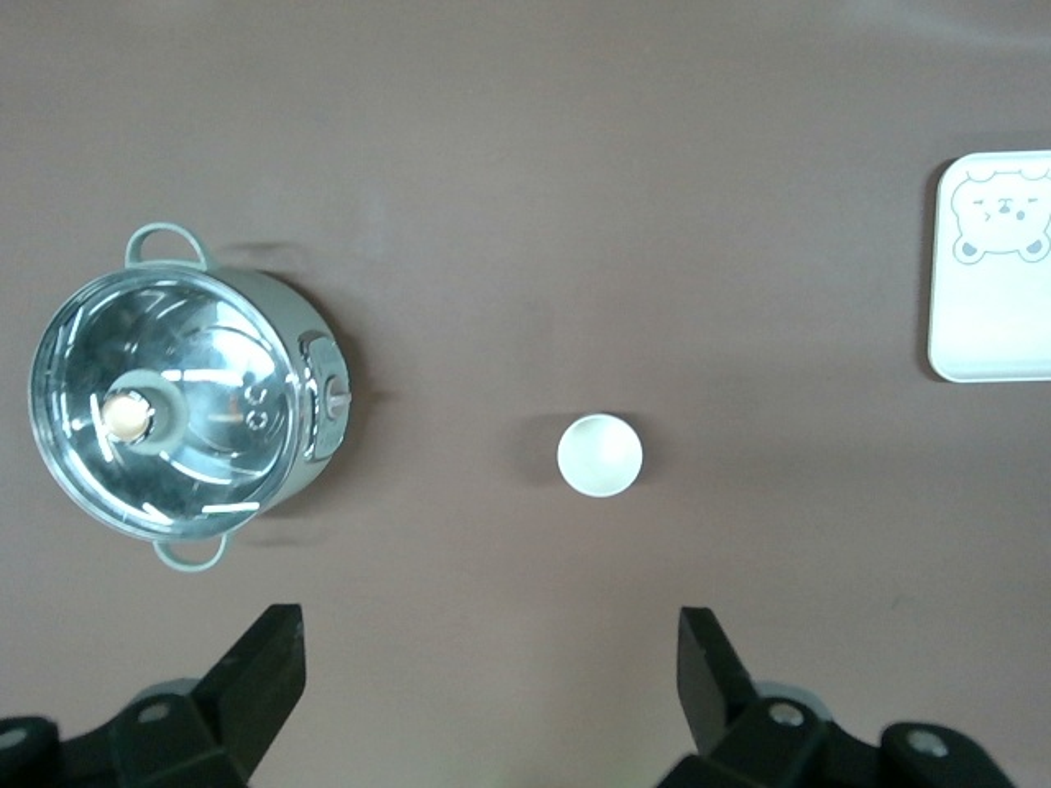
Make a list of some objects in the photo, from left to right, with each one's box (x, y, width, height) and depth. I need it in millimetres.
electric cooking pot: [30, 223, 321, 348]; 516 mm
white round object: [102, 392, 51, 50]; 490 mm
white round object: [557, 414, 87, 83]; 587 mm
white rectangular tray: [928, 151, 123, 232]; 626 mm

